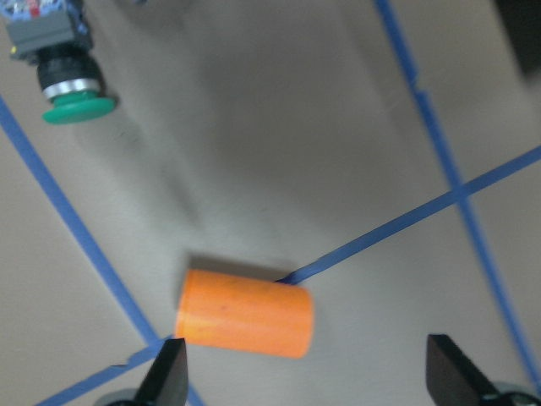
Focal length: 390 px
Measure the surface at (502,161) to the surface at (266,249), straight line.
17.9 centimeters.
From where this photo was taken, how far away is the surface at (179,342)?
14.1 centimeters.
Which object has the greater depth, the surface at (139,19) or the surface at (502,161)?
The surface at (502,161).
